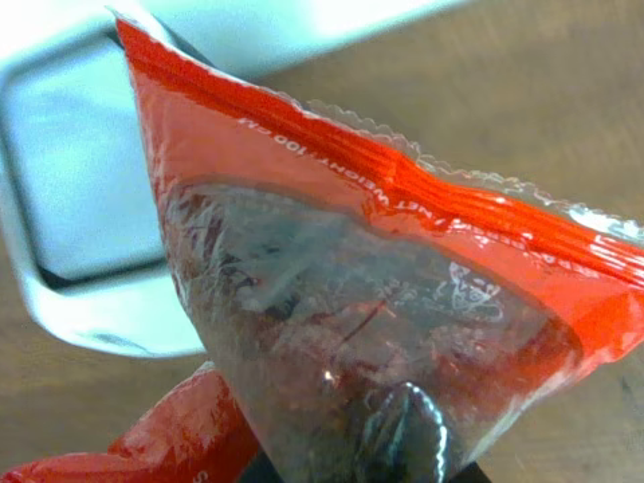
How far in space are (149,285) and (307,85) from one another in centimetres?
13.1

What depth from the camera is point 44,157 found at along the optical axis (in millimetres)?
168

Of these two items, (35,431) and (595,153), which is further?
(35,431)

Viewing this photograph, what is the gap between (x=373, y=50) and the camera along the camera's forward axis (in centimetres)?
21.5

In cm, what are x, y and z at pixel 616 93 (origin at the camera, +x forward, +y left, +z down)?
(16.6, -12.0, -6.1)

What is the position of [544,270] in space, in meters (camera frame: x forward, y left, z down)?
(0.136, -0.073, 0.009)

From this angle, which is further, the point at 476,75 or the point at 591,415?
the point at 476,75

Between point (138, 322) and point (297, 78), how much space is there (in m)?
0.142

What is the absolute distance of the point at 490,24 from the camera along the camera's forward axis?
0.636ft

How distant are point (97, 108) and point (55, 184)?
3.3 cm

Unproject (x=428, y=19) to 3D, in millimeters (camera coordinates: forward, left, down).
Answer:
(207, -52, -108)

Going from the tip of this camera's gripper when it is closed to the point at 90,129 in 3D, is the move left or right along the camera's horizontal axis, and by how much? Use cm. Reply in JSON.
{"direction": "left", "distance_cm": 8.9}

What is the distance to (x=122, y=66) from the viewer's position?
153 millimetres

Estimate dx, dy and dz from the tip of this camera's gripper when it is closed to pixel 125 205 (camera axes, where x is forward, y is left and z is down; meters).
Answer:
(0.063, 0.076, -0.047)

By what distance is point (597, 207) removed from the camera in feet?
0.524

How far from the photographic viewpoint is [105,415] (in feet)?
0.761

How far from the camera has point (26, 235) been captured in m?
0.175

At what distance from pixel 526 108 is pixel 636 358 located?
0.354 ft

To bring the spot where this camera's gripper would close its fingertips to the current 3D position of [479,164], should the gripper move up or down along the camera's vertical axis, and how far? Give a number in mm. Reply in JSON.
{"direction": "up", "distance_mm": 68}

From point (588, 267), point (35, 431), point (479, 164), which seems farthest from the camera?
point (35, 431)

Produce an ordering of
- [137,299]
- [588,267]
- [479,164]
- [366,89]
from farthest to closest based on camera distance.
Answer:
[366,89]
[479,164]
[137,299]
[588,267]

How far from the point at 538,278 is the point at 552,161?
0.204ft

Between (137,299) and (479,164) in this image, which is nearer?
(137,299)

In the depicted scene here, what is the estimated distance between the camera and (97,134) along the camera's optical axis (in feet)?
0.522

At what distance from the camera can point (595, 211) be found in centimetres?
16.0

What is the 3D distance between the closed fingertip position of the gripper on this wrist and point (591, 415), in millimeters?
106

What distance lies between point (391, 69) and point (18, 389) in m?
0.269
